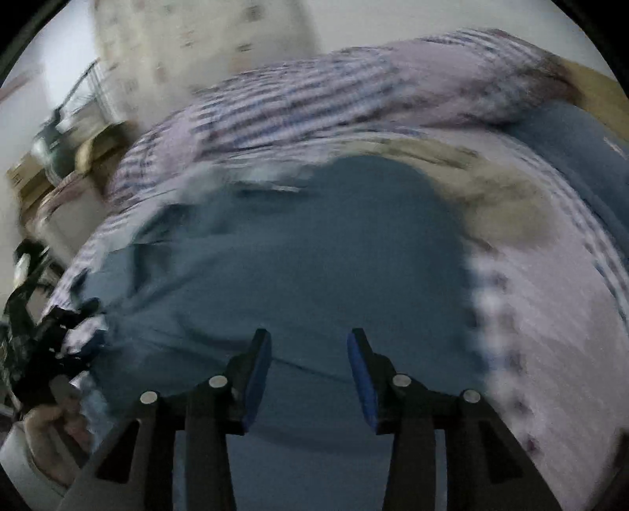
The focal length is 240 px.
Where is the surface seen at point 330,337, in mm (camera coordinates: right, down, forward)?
(18, 60, 217)

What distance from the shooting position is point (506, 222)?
229mm

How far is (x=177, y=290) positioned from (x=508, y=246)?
429 mm

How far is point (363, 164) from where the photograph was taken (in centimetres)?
29.4

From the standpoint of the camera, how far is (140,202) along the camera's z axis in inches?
28.40

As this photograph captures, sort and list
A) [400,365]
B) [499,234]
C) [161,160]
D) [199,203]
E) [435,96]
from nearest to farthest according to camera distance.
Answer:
[400,365], [499,234], [199,203], [435,96], [161,160]

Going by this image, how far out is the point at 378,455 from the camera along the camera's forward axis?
14.0cm

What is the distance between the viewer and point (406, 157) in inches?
14.49

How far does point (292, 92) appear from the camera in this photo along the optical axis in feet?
1.717

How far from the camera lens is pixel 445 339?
0.199 meters

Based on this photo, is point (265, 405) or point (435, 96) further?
point (435, 96)

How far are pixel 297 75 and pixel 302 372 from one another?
75.1 centimetres

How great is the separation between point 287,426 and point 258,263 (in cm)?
17.2

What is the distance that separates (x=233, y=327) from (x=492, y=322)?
0.276m

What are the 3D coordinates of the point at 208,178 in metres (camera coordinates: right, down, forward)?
(-0.191, -0.177, 0.402)

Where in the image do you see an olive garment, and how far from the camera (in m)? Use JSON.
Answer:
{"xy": [506, 204], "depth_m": 0.228}

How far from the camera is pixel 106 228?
0.694 metres

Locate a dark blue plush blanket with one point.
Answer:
[582, 157]

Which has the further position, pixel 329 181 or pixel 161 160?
pixel 161 160
